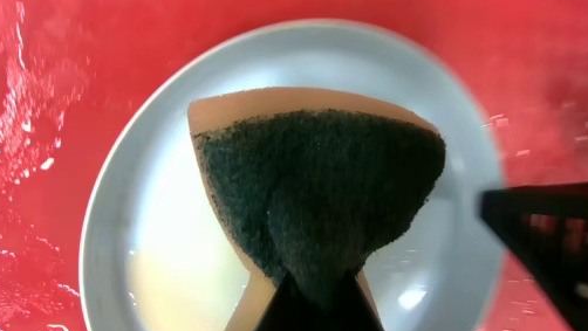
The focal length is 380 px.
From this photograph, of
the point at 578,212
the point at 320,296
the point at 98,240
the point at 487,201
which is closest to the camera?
the point at 320,296

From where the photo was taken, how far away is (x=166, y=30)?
0.492 ft

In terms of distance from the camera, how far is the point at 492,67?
19.2 centimetres

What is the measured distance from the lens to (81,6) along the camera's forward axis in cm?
14.2

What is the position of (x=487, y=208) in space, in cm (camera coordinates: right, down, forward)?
(9.5, 2.1, 18.1)

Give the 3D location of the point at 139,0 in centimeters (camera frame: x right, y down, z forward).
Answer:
(-5.8, -6.3, 14.6)

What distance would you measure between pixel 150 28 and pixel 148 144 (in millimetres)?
45

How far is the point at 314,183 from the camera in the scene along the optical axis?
0.087m

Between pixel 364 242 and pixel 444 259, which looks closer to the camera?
pixel 364 242

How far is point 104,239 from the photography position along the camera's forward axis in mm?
155

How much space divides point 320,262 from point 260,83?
0.314 ft

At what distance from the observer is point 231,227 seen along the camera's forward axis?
0.092m

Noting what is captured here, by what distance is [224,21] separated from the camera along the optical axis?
0.508 feet

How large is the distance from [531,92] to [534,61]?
0.018m

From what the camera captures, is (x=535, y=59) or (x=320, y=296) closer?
(x=320, y=296)

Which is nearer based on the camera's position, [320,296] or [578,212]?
[320,296]

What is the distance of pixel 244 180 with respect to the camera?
87mm

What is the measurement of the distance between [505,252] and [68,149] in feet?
0.662

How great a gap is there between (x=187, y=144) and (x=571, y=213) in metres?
0.153

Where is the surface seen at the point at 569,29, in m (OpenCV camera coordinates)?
(0.159, -0.078, 0.204)

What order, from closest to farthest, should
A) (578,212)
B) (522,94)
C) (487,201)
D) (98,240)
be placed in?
(578,212) → (98,240) → (487,201) → (522,94)

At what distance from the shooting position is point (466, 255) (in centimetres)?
19.1

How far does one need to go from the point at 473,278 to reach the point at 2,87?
0.219 meters
